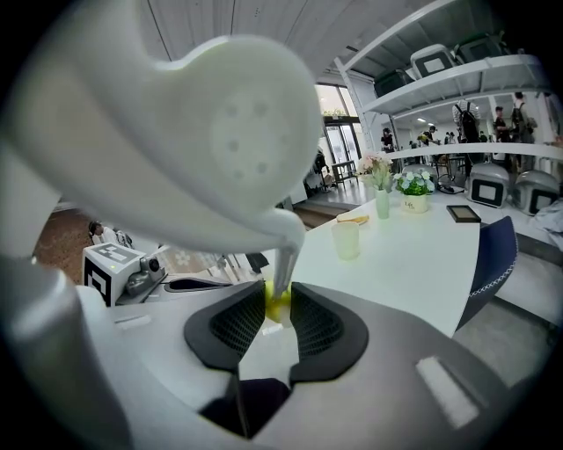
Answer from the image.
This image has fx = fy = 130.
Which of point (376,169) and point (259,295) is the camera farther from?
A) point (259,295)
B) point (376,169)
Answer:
B) point (376,169)
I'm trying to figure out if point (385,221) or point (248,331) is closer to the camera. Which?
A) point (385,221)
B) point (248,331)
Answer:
B) point (248,331)
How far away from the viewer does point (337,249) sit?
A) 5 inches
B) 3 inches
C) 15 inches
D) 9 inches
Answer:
C) 15 inches
